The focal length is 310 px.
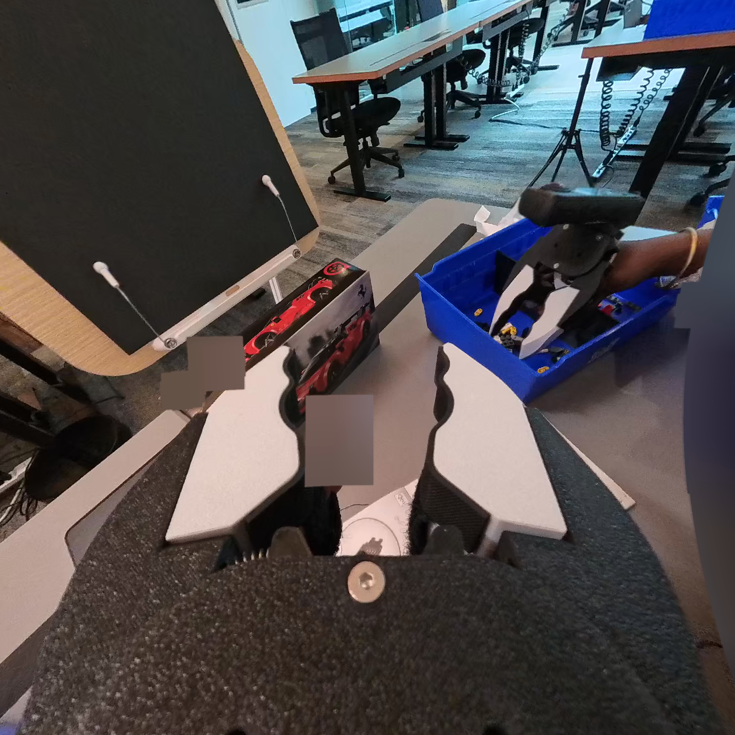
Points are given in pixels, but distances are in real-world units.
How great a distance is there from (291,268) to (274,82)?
3.787m

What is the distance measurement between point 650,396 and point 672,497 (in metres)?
0.120

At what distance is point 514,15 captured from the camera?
2573mm

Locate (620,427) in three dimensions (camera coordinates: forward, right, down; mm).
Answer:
(351, 288, 68)

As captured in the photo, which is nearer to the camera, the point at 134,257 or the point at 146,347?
the point at 134,257

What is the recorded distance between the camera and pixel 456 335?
39.9 cm

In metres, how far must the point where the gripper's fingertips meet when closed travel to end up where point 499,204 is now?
2.369

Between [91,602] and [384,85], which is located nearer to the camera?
[91,602]

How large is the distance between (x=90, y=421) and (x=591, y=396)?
6.012ft

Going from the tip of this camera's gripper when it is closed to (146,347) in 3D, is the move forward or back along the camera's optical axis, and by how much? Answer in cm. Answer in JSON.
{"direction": "forward", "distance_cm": 18.9}

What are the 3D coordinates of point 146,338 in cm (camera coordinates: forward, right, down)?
(33.0, -23.7, -3.1)

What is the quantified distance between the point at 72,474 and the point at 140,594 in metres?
1.698

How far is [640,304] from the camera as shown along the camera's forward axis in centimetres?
45.0

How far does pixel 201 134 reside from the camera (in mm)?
323

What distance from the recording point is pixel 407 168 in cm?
271.0

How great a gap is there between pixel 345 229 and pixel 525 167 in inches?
56.87

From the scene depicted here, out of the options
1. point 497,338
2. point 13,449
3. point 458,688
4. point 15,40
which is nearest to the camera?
point 458,688

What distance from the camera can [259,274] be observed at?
0.388 metres

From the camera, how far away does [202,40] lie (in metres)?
0.307

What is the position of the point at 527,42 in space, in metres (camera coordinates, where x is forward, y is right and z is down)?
(3.762, 1.955, -3.963)

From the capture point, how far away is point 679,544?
0.909ft

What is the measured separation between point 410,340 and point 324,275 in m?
0.177

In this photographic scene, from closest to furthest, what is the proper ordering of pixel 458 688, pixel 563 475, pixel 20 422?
pixel 458 688 → pixel 563 475 → pixel 20 422

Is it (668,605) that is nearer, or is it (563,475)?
(668,605)

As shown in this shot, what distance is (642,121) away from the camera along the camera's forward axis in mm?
2447

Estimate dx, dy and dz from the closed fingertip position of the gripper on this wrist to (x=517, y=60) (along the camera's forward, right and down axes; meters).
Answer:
(3.204, 1.632, -3.328)

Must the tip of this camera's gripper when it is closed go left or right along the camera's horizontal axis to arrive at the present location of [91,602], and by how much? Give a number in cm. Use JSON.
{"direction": "left", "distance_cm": 4.6}
